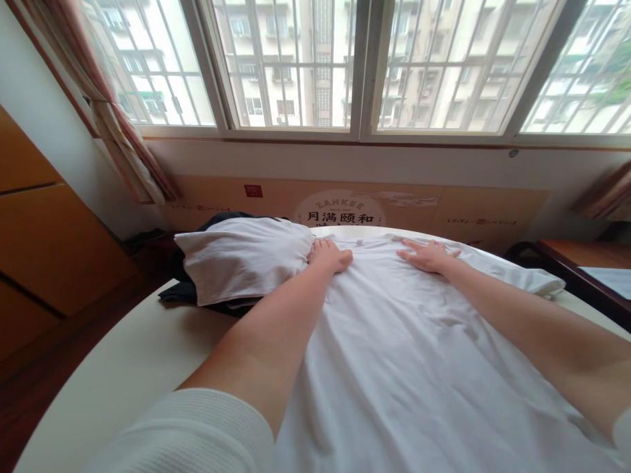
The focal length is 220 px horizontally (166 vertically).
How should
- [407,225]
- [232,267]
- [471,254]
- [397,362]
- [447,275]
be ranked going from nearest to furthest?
[397,362] → [232,267] → [447,275] → [471,254] → [407,225]

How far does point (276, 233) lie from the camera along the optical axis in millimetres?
428

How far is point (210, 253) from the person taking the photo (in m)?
0.366

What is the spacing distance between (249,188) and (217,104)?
1.829 feet

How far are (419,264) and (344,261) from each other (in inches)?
6.36

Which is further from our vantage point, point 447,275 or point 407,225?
point 407,225

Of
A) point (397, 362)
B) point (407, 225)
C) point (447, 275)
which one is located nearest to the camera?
point (397, 362)

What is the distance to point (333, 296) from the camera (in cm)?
40.1

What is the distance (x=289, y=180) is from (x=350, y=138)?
1.488 feet

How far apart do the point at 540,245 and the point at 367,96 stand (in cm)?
137.9

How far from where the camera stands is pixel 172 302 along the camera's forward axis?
1.338 ft

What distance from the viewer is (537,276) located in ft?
1.301

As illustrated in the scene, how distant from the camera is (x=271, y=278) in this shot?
1.139 ft

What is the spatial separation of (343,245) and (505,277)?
0.360 metres

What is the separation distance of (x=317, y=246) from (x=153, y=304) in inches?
13.43

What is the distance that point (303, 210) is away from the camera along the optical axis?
1.429m

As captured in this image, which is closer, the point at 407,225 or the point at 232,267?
the point at 232,267

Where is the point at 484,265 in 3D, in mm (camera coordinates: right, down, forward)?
(370, 86, 446)

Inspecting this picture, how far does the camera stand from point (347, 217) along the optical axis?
140.6 centimetres

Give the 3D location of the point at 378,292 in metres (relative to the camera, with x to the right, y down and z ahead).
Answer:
(0.118, 0.139, 0.398)

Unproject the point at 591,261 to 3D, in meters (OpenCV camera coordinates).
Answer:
(1.210, 0.145, 0.848)

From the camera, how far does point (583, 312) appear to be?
0.328 metres

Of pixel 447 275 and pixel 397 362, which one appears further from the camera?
pixel 447 275
